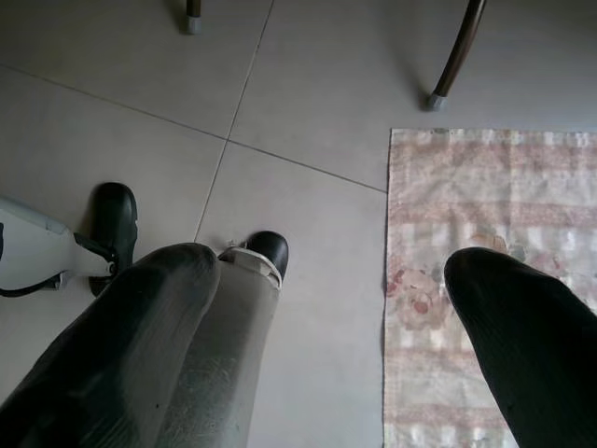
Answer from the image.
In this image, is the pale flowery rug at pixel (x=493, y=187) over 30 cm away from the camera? Yes
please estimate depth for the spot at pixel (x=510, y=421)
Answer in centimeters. About 7.9 cm
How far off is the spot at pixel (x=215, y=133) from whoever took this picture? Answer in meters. About 0.648 m
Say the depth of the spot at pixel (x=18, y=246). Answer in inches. About 14.2 in
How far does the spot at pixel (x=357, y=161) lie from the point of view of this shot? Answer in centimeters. About 64.2 cm
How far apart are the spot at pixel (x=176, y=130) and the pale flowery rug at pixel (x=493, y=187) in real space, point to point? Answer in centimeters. About 54.9 cm
